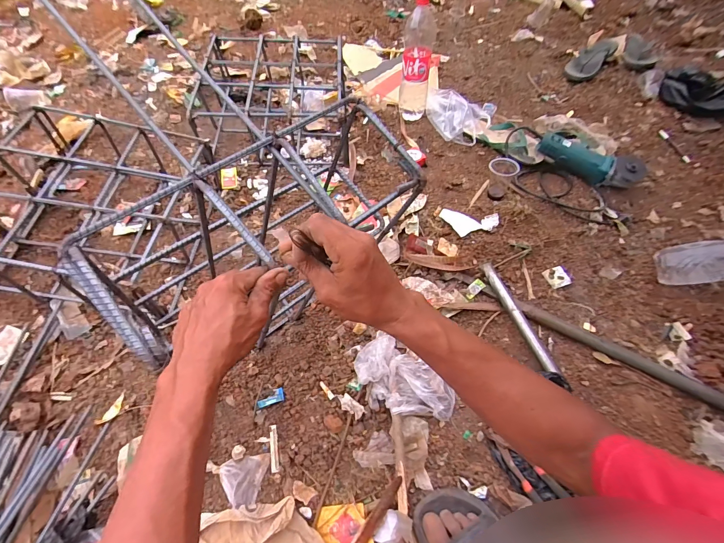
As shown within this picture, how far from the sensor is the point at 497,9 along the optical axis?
1.591m

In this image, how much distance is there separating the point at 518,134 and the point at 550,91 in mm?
425

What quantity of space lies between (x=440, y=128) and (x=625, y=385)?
811 mm

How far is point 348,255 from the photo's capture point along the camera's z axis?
287mm

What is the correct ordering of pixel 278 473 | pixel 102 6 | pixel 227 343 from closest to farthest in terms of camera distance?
pixel 227 343
pixel 278 473
pixel 102 6

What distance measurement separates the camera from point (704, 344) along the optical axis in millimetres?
708

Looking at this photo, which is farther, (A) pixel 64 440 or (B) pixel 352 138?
(B) pixel 352 138

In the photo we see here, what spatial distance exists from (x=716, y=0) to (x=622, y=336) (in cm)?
194.1

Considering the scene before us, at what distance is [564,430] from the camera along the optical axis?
1.015 ft

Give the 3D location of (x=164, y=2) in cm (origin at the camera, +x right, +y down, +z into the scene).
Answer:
(-82.1, -111.7, 142.2)

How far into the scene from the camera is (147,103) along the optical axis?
1073 millimetres

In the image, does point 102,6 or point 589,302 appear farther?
point 102,6

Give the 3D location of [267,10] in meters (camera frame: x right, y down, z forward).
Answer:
(-0.390, -1.078, 1.416)

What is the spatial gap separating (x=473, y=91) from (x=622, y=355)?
0.980 meters

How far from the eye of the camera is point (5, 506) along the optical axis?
52.1 centimetres

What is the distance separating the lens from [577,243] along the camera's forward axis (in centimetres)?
86.2

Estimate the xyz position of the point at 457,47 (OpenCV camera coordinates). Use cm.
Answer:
(38.9, -91.5, 139.9)

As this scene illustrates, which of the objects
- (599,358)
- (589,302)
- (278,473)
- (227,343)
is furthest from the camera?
(589,302)

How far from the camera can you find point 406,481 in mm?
565

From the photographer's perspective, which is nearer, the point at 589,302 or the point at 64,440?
the point at 64,440

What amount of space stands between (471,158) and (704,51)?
3.867 feet

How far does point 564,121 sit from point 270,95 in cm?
92.4

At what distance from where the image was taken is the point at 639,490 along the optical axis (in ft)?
0.800
